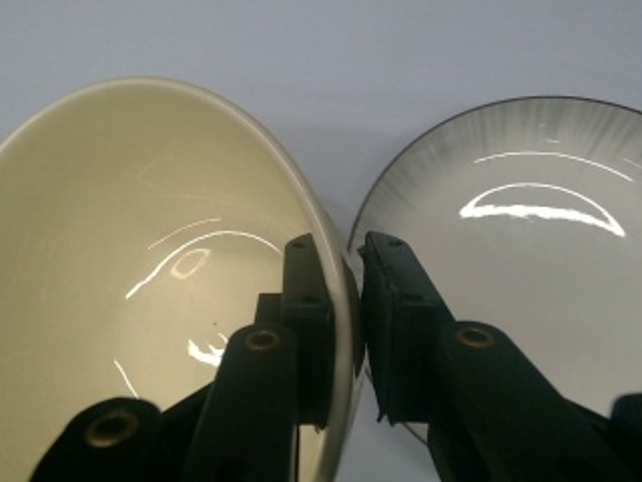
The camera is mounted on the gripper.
I need the actual distance from pixel (570, 354) to pixel (638, 191), not the on-screen one. Reply in plain English.
=> Taking depth into account, pixel (570, 354) and pixel (638, 191) are 0.09 m apart.
Tell me whether pixel (23, 440) is closer to the camera than pixel (570, 354).
=> Yep.
Pixel (460, 153) from pixel (171, 29), distance? Reply in plain English.
=> Straight-line distance, pixel (460, 153) to pixel (171, 29): 0.23 m.
